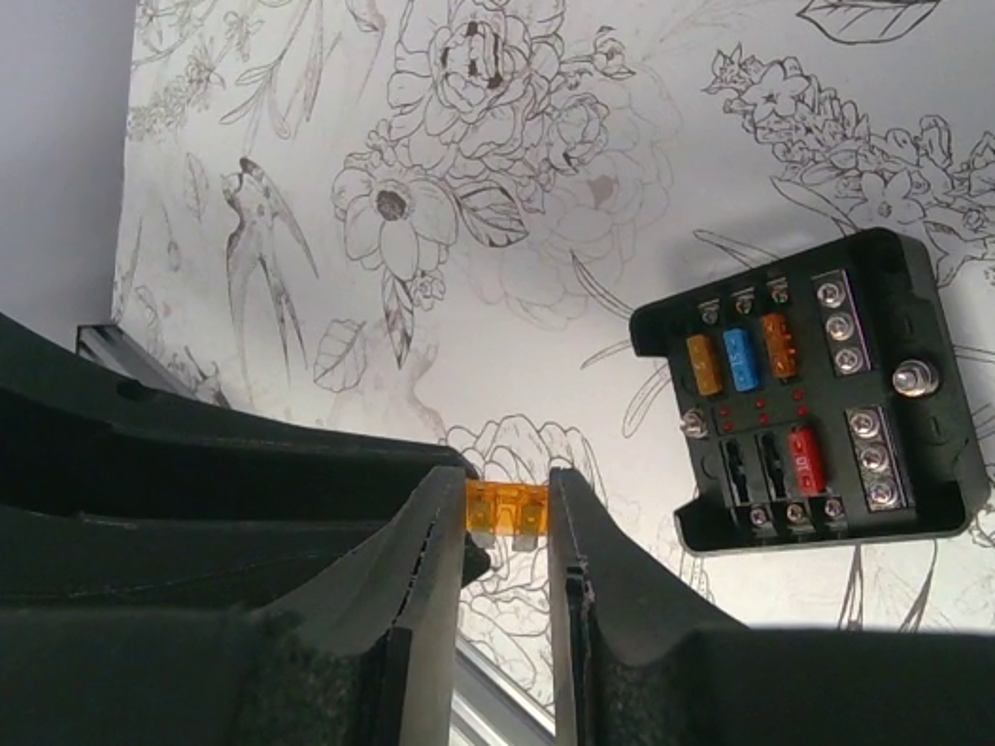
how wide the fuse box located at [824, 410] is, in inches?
3.4 in
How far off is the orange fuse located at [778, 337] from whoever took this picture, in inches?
8.6 in
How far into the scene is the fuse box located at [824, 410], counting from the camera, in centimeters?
22.0 cm
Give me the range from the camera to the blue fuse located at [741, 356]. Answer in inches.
8.9 in
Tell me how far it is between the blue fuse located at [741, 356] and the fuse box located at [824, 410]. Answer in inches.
1.1 in
